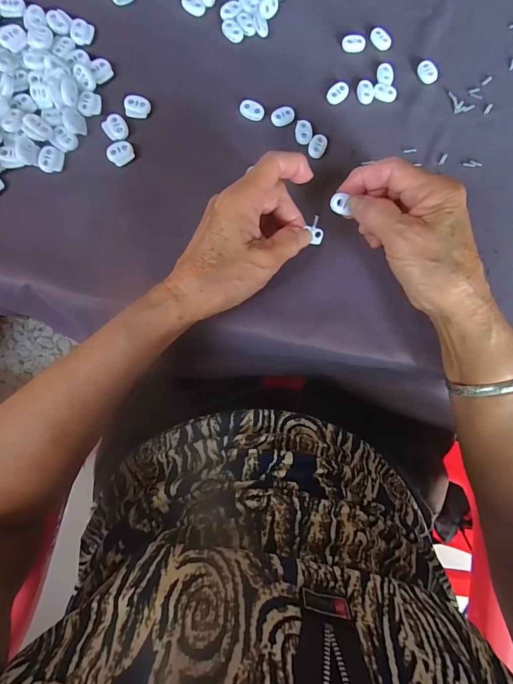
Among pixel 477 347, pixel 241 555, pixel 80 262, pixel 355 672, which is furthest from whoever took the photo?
pixel 80 262

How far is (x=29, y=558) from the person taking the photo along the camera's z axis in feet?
0.84

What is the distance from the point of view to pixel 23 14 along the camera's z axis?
314mm

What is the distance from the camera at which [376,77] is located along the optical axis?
0.34 m

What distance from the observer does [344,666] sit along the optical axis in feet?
0.53

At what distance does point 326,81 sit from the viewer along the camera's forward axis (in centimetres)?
33.6

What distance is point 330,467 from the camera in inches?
10.75

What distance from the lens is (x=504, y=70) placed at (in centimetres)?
36.2

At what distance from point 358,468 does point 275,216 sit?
215 millimetres

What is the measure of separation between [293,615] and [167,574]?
6.9cm

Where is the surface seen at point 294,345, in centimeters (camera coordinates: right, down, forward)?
(3.3, 0.3, 30.9)

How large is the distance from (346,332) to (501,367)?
11.4cm

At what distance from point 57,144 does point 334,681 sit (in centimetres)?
40.5

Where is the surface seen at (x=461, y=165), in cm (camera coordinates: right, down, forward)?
(19.9, -17.1, 34.4)

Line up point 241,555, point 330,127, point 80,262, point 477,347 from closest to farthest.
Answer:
point 241,555 < point 477,347 < point 80,262 < point 330,127

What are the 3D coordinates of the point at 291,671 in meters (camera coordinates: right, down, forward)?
(0.015, 0.143, 0.154)

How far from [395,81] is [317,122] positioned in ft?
0.31

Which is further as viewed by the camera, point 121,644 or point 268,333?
point 268,333

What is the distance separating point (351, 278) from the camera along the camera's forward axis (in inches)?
12.31

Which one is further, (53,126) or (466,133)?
(466,133)

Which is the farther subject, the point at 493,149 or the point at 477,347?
the point at 493,149

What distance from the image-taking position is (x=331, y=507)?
24.4 cm

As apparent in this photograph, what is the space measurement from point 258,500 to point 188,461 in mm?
77
